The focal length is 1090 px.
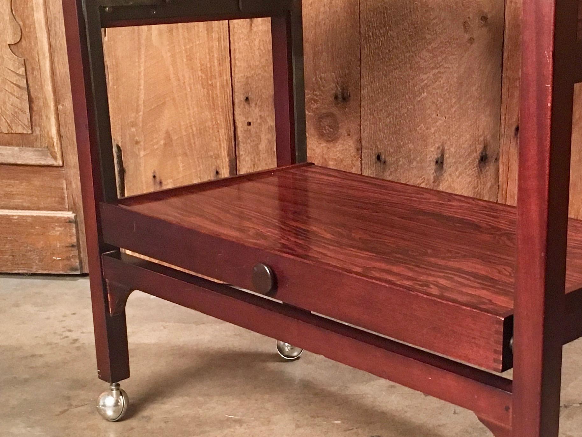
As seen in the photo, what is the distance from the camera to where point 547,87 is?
120 centimetres

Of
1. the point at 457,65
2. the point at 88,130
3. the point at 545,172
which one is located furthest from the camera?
the point at 457,65

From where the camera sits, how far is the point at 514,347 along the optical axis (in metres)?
1.29

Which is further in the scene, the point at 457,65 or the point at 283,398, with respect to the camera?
the point at 457,65

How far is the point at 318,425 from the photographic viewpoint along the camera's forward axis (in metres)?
1.95

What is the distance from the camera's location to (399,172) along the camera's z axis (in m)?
2.54

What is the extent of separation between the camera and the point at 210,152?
2.67 m

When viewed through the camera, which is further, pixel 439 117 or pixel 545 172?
pixel 439 117

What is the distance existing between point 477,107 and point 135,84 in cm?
81

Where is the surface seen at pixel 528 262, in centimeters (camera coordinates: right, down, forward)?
(28, 5, 125)

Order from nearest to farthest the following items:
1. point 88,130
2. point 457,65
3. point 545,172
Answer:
1. point 545,172
2. point 88,130
3. point 457,65

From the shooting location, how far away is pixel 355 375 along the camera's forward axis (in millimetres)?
2178

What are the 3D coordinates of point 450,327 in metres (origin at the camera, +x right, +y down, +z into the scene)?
(0.20, 0.14, 1.35)

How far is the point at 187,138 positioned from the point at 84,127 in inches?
28.8

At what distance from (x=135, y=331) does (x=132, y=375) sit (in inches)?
9.9

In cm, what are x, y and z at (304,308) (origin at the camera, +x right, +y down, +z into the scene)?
(2, 13, 159)

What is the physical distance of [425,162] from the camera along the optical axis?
2.51 meters

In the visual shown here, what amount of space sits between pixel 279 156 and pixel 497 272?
85 centimetres

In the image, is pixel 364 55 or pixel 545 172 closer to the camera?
pixel 545 172

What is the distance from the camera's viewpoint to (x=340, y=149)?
2581 mm

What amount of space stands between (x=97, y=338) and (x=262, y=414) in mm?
330

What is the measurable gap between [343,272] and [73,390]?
866 mm

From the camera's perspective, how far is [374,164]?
8.39 ft
